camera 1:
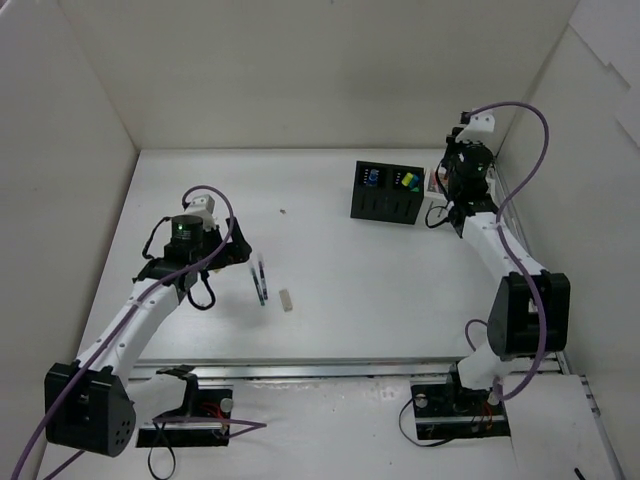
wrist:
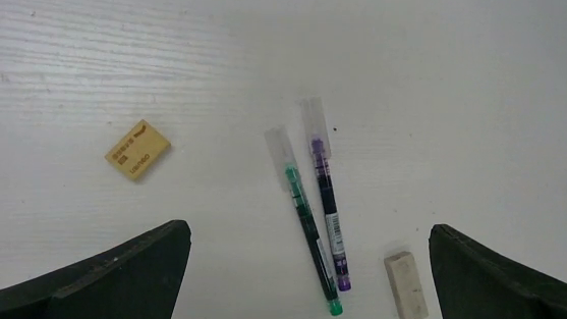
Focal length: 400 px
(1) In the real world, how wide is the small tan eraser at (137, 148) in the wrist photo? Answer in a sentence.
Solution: For the small tan eraser at (137, 148) in the wrist photo, the width is 2 cm.
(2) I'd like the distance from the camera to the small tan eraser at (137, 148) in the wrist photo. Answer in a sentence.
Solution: The distance between the lens and the small tan eraser at (137, 148) in the wrist photo is 24 cm.
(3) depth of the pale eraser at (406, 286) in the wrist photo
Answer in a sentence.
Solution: From where the picture was taken, the pale eraser at (406, 286) in the wrist photo is about 30 cm away.
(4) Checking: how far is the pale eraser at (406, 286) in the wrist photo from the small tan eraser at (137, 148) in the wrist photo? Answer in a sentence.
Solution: In the real scene, the pale eraser at (406, 286) in the wrist photo and the small tan eraser at (137, 148) in the wrist photo are separated by 21 cm, point to point.
